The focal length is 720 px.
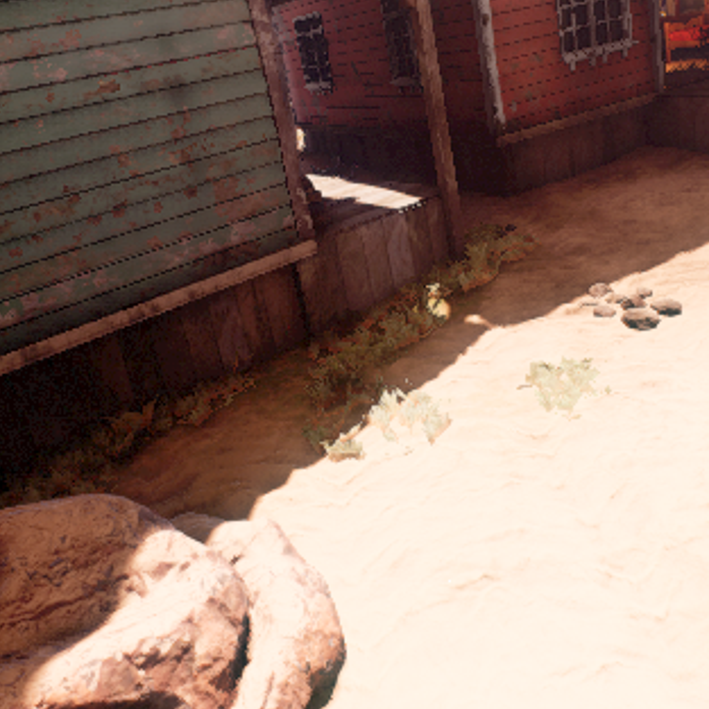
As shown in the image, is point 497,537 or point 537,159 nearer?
point 497,537

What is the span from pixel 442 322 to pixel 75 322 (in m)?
3.26

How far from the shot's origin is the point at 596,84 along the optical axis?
1060 centimetres

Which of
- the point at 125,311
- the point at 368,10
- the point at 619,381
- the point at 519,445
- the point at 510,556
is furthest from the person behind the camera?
the point at 368,10

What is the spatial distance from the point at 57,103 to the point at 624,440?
15.7 feet

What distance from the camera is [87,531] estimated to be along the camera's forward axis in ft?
12.0

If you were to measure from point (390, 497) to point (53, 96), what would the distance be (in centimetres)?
388

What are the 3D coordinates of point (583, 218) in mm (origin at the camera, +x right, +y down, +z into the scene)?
(2903, -1777, 9029)

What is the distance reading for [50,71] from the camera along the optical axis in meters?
5.27

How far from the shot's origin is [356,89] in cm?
1341

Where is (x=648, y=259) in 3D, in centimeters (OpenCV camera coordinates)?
(303, -103, 738)

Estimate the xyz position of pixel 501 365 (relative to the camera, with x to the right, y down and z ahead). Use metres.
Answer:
(1.22, 0.04, 6.10)

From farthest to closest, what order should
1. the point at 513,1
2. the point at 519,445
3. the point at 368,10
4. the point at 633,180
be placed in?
the point at 368,10 → the point at 633,180 → the point at 513,1 → the point at 519,445

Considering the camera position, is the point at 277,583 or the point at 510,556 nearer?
the point at 277,583

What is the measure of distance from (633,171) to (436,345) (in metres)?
5.92

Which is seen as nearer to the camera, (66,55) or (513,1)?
(66,55)

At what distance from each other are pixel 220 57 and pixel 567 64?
6.32 m

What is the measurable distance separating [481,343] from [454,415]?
112 cm

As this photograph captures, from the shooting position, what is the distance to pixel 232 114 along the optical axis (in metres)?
6.21

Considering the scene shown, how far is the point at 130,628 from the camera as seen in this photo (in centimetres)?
330

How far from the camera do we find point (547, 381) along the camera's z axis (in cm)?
559

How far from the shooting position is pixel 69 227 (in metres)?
5.69

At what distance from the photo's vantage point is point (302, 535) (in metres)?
4.76
